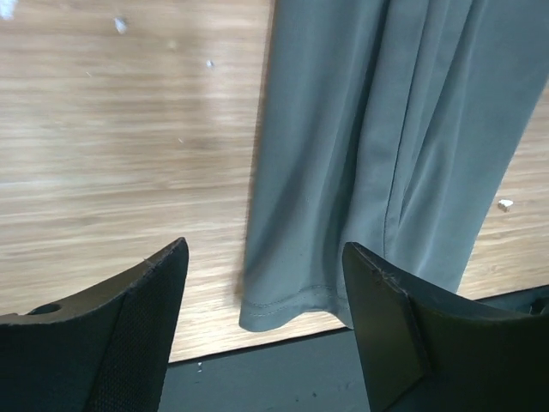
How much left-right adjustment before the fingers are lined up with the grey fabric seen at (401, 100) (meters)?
0.082 meters right
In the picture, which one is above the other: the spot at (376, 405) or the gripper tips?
the gripper tips
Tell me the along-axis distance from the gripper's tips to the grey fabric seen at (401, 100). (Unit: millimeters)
around 100 millimeters
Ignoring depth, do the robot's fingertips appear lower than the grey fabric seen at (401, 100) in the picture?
yes
